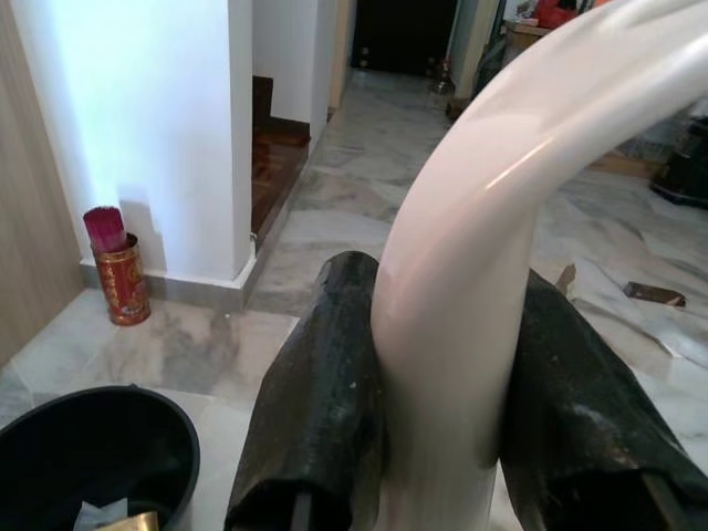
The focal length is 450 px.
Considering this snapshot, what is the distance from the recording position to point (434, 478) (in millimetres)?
71

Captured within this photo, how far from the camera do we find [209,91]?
0.951m

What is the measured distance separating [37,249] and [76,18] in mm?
520

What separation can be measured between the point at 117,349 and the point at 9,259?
302 millimetres

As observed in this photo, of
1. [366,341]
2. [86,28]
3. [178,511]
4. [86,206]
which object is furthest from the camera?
[86,206]

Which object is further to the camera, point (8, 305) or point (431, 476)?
point (8, 305)

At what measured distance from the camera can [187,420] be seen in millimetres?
653

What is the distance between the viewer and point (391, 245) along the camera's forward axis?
2.46 inches

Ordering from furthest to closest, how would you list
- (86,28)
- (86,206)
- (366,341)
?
(86,206) > (86,28) > (366,341)

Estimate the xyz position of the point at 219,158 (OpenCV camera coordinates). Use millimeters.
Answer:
(-314, -238, 1023)

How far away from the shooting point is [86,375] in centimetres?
99.8

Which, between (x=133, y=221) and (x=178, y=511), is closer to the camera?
(x=178, y=511)

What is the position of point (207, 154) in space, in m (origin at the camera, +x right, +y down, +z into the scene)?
(-0.342, -0.248, 1.020)

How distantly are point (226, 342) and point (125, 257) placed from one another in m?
0.318

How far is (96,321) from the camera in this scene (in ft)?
3.734

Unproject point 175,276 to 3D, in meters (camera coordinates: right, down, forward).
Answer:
(-0.491, 0.039, 1.205)

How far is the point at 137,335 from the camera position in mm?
1115

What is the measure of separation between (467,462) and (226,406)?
1.005m

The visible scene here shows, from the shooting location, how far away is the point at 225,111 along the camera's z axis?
0.968 meters

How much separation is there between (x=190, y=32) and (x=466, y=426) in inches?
40.53

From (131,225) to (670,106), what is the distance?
123.9cm

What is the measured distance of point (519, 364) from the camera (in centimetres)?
6.4

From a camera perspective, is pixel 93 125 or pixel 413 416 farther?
pixel 93 125
